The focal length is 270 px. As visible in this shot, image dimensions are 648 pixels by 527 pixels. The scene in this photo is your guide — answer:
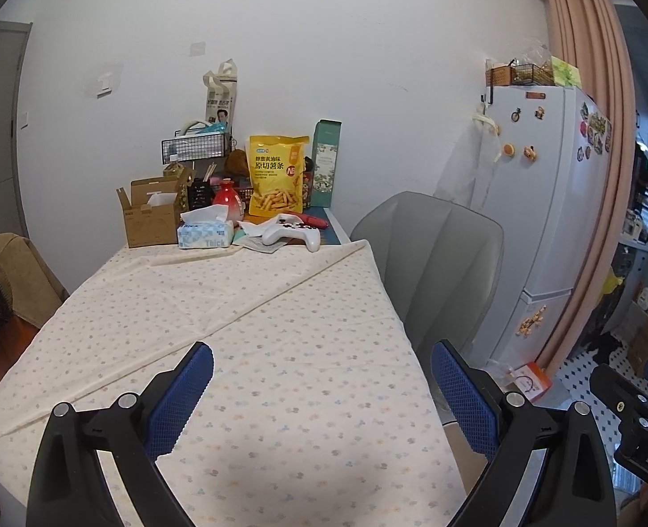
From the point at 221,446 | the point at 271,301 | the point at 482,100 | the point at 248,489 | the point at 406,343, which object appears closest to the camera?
the point at 248,489

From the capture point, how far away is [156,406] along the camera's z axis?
62 millimetres

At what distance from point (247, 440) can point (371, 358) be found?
215 mm

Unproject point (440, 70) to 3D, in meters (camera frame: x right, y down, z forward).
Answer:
(0.538, -0.891, 0.950)

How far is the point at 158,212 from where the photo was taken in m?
0.631

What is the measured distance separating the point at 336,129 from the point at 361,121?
0.493 ft

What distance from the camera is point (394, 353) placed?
1.307 ft

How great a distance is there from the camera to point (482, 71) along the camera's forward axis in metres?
0.944

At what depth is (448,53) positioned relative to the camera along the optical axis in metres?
0.906

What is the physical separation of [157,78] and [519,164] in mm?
1564

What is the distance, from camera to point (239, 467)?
0.219 metres

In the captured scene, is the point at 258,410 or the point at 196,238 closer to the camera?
the point at 258,410

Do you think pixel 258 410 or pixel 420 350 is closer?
pixel 258 410

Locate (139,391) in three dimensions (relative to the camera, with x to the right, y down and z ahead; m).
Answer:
(-0.245, 0.170, 0.273)

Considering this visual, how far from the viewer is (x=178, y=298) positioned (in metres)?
0.466

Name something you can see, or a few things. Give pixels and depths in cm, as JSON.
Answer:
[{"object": "white game controller", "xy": [291, 235], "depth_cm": 71.6}, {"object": "cloth-covered worktop", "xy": [254, 338], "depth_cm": 40.5}]

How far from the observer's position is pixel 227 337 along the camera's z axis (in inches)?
15.65

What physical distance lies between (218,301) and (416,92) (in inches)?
45.41
